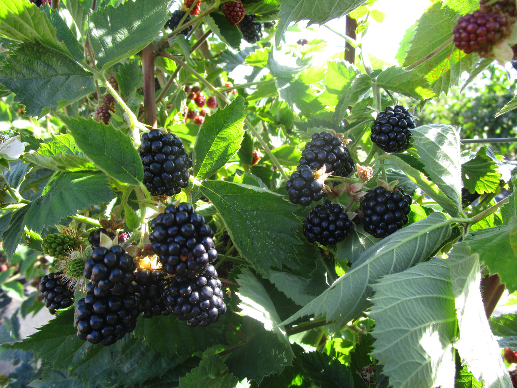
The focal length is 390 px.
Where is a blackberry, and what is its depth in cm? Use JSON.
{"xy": [182, 240], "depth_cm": 14.0}
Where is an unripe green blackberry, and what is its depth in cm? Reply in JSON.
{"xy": [60, 245], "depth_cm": 18.7}
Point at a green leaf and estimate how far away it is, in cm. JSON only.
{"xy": [377, 268], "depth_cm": 15.6}
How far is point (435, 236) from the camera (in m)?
0.162
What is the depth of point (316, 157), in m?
0.186
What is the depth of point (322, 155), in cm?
18.3
